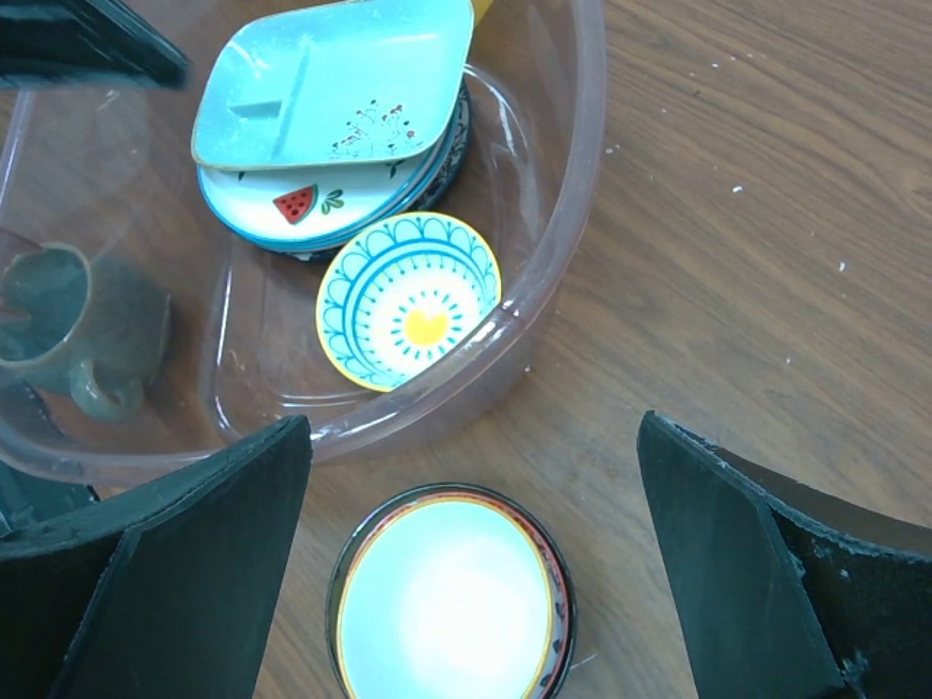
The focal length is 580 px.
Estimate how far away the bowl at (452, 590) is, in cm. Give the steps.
Actual span ~ 12.5 cm
Edge pixels: (328, 591), (571, 591)
Span in the image = 571 - 328 = 243 px
Distance from the camera = focal length * actual span / span in the image = 580 * 12.5 / 243 = 29.8 cm
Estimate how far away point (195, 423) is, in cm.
42.2
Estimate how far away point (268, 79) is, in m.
0.44
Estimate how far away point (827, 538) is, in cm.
7.0
